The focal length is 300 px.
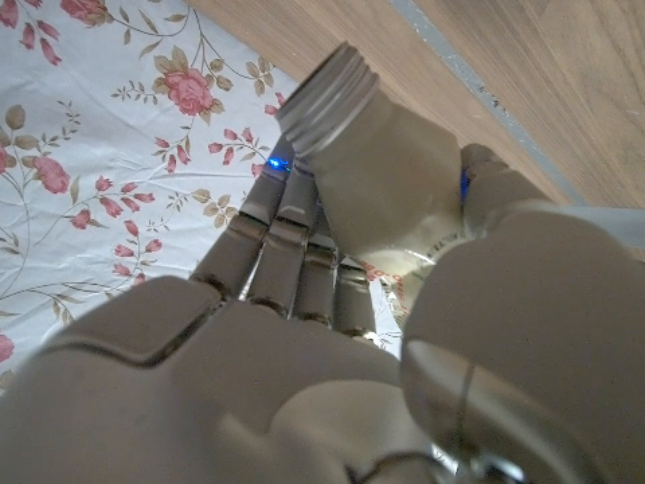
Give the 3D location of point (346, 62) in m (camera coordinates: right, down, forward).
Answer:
(0.008, -0.052, 0.096)

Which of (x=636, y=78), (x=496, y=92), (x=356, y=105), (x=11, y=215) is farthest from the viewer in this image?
(x=11, y=215)

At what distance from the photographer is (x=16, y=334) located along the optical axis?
0.407m

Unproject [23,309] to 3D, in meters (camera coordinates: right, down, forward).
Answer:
(-0.399, 0.084, 0.404)

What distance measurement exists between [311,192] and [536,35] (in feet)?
0.718

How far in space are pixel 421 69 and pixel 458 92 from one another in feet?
0.155

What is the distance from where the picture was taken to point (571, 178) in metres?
0.391

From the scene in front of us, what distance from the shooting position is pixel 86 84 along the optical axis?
1.251 ft

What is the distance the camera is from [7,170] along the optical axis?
368mm

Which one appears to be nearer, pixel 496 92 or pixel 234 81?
pixel 496 92

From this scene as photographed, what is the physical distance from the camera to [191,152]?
17.57 inches

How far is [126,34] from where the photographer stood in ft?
1.265

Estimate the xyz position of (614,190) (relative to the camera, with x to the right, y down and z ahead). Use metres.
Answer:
(0.366, -0.060, 0.369)

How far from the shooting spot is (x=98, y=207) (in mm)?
415

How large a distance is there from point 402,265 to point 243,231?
0.196 ft

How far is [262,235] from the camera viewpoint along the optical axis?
0.111 metres

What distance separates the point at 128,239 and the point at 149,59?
227mm

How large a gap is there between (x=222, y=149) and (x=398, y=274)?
1.363 feet

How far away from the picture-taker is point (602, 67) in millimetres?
216

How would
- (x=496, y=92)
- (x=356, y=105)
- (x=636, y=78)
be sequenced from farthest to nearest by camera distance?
(x=496, y=92), (x=636, y=78), (x=356, y=105)

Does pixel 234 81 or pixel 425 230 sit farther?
pixel 234 81

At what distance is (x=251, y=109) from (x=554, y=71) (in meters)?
0.377

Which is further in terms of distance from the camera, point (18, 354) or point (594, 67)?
point (18, 354)
